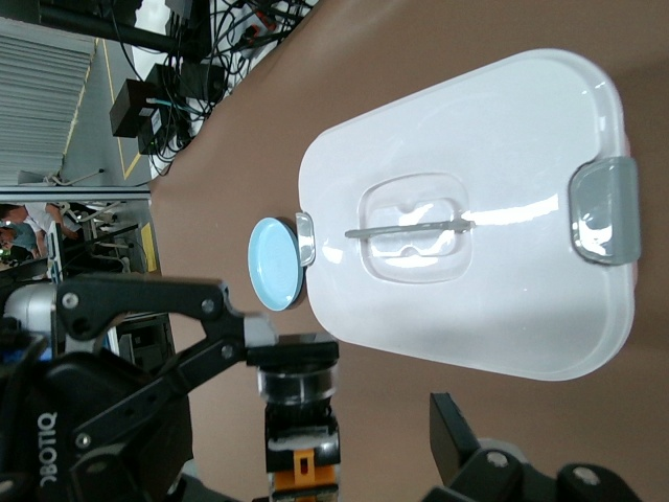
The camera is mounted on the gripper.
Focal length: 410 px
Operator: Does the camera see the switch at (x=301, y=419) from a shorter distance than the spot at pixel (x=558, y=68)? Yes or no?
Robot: Yes.
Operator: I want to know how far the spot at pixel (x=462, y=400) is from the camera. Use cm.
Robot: About 51.6 cm.
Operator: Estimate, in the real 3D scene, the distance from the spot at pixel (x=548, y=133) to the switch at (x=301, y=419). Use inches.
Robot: I get 9.5 in.
